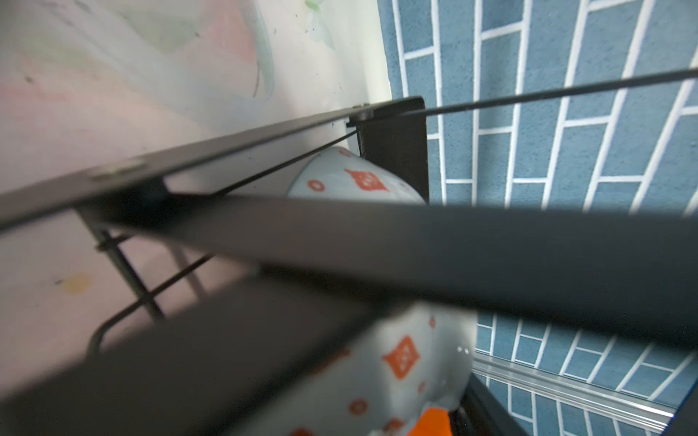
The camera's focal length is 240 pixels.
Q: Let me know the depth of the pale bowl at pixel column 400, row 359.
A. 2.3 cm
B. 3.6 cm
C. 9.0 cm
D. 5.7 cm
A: D.
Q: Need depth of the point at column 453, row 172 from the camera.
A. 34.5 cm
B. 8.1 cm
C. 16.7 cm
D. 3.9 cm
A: A.
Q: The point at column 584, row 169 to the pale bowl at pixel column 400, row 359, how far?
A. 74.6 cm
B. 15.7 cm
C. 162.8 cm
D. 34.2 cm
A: D.
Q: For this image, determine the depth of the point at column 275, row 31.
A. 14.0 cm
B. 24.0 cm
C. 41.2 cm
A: A.
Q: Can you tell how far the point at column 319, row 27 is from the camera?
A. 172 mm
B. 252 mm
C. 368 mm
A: A.
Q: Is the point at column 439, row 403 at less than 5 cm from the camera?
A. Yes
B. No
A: B.
